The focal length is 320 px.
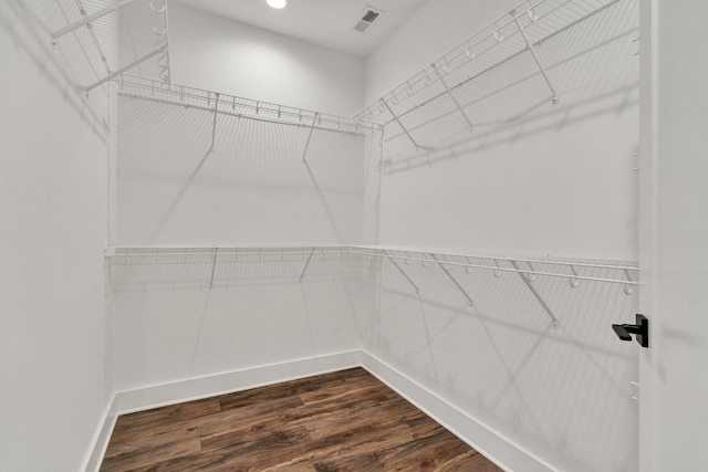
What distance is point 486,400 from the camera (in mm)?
1712

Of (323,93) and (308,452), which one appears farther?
(323,93)

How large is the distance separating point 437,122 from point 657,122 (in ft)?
5.04

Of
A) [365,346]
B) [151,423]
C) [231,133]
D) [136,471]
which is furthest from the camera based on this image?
[365,346]

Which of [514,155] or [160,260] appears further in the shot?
[160,260]

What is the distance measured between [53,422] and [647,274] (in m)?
1.72

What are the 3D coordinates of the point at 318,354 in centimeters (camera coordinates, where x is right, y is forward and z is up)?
(-30, 267, -98)

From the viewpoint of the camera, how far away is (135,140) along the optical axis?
208cm

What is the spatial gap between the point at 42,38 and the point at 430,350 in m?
2.29

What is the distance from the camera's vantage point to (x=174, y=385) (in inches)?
85.0

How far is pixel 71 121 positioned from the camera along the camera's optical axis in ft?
3.94

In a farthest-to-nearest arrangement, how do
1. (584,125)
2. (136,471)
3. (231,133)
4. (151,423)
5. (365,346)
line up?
1. (365,346)
2. (231,133)
3. (151,423)
4. (136,471)
5. (584,125)

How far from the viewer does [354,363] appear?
9.22ft

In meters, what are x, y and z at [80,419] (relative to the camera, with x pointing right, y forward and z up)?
(-1.12, 1.31, -0.75)

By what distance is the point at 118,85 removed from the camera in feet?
6.59

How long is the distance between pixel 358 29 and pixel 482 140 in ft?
4.68

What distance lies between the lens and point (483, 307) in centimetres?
173

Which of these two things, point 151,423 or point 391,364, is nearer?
point 151,423

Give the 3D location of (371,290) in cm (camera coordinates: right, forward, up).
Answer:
(15, 277, -47)

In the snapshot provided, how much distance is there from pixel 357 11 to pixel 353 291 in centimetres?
214

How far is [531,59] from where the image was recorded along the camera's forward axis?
4.94ft

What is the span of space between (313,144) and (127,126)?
4.13ft

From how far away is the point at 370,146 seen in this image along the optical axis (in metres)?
2.81
